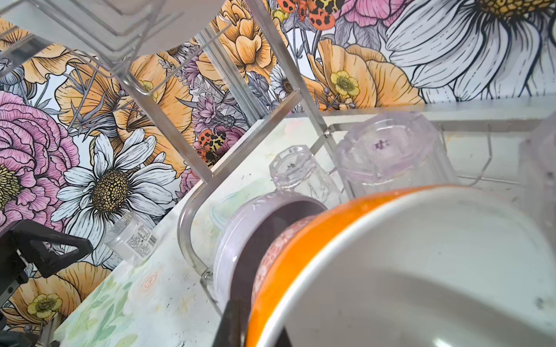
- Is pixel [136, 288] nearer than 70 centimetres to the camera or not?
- Yes
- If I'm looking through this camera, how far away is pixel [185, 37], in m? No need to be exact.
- Looks like 0.18 metres.
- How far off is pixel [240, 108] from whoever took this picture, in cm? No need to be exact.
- About 82 centimetres from the camera.
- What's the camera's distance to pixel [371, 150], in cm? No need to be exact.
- Its depth is about 19 centimetres.
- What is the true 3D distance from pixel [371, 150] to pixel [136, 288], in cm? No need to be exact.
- roughly 51 centimetres
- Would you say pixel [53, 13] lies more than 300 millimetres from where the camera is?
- No
